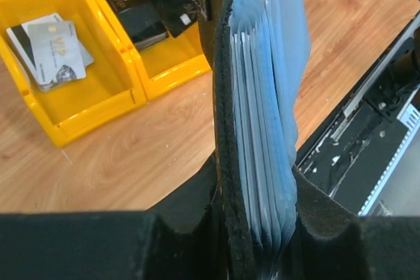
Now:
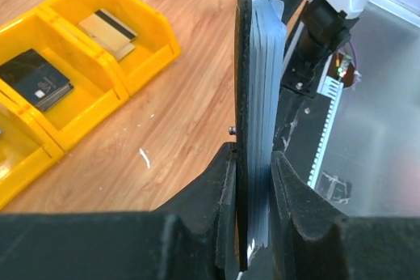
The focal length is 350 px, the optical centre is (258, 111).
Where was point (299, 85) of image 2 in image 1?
[382, 105]
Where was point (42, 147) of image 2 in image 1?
[130, 90]
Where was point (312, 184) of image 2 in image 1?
[365, 210]
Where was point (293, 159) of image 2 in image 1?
[354, 179]
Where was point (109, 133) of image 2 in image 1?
[189, 93]
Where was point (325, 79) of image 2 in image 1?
[407, 107]
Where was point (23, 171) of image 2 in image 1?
[106, 107]
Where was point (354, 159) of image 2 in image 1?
[413, 198]
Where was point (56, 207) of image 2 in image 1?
[124, 151]
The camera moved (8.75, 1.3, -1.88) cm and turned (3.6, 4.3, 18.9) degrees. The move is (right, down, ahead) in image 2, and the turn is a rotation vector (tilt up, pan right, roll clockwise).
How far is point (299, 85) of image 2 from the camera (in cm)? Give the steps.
Match in image 1: (382, 105)
Lens distortion: small
Corrected for the turn = (382, 105) rotated by (-3.6, -4.3, -18.9) degrees = (349, 92)
Shift in x = 349 - 299 = 50 px
Pixels from centre = 349 - 258 = 91 px
Depth = (focal length × move right - pixels from centre × move ahead) / shift = (350 × 8.75 - 91 × (-1.88)) / 50 = (3062.5 - (-171.08)) / 50 = 3233.58 / 50 = 64.7 cm
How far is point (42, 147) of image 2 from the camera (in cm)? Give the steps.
Match in image 1: (130, 90)
Lens distortion: small
Corrected for the turn = (130, 90) rotated by (-3.6, -4.3, -18.9) degrees = (103, 160)
Shift in x = 103 - 42 = 61 px
Pixels from centre = 103 - 258 = -155 px
Depth = (focal length × move right - pixels from centre × move ahead) / shift = (350 × 8.75 - (-155) × (-1.88)) / 61 = (3062.5 - 291.4) / 61 = 2771.1 / 61 = 45.4 cm
